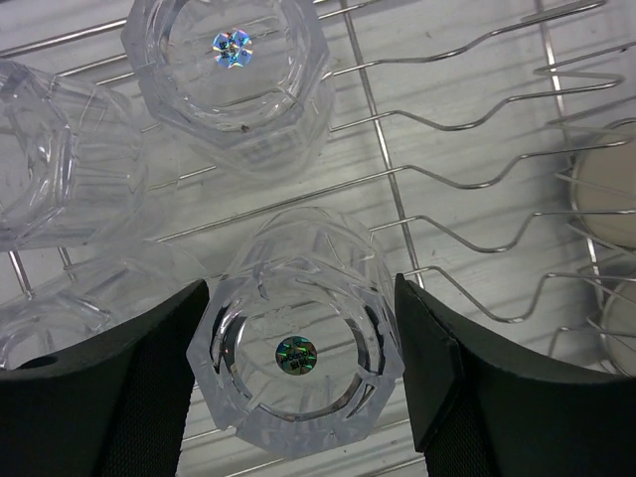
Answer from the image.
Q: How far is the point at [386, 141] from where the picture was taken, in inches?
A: I'd say 9.5 in.
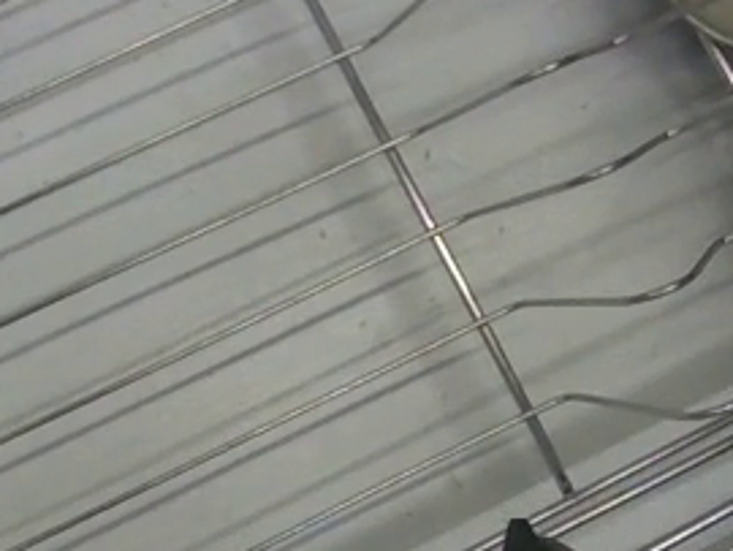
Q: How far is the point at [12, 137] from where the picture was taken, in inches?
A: I'd say 13.0 in.
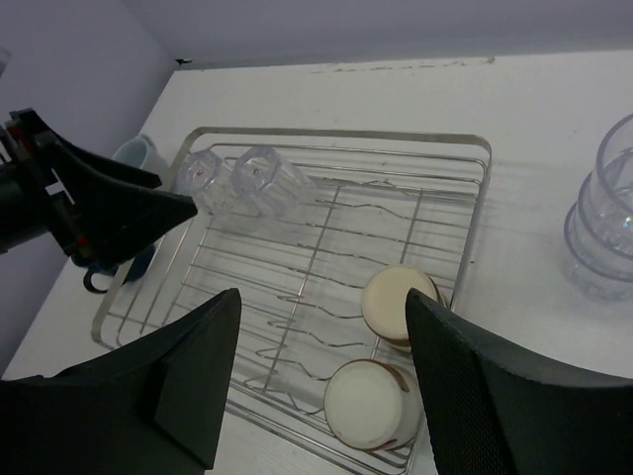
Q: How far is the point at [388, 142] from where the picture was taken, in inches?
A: I'd say 20.9 in.
